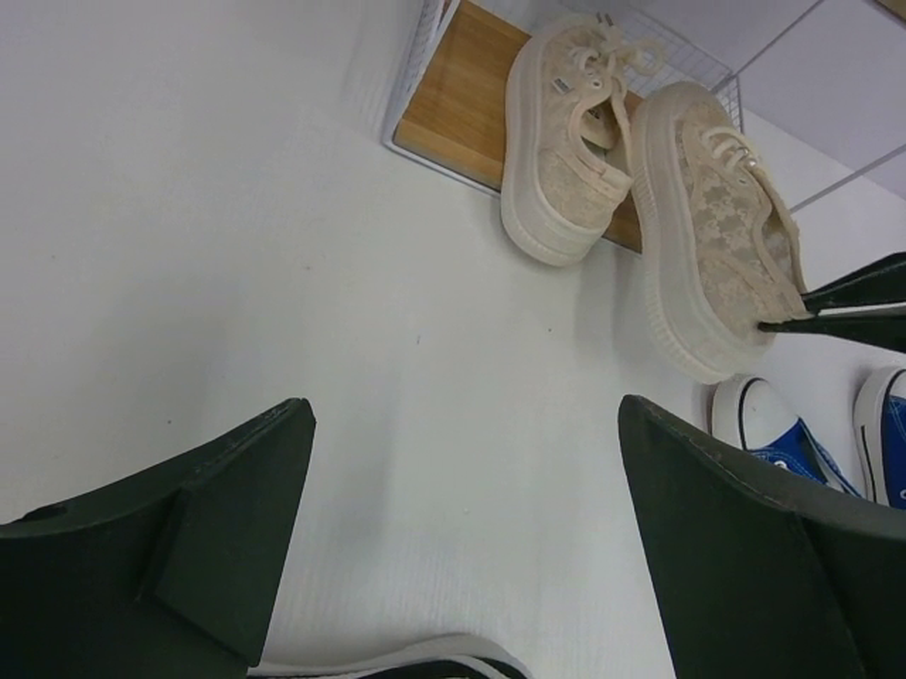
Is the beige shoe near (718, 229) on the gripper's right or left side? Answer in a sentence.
With respect to the fingers, the beige shoe near (718, 229) is located on the right.
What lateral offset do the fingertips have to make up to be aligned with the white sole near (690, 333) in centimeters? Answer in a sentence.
The horizontal offset in the image from the tool tip to the white sole near (690, 333) is 13.9 centimetres right.
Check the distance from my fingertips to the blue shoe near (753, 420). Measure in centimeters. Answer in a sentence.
The gap from the gripper tips to the blue shoe near (753, 420) is around 37.1 centimetres.
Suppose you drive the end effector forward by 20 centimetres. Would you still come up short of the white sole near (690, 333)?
No.
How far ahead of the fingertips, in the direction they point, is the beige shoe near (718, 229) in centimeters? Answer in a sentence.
Measured along the approach axis, the fingertips are short of the beige shoe near (718, 229) by 20.1 centimetres.
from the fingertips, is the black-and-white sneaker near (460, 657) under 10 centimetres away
No.
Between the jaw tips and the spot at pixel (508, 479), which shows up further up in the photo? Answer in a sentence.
In the photo, the jaw tips appear further up.
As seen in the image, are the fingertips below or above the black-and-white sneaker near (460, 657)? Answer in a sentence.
The fingertips appear above the black-and-white sneaker near (460, 657) in the image.
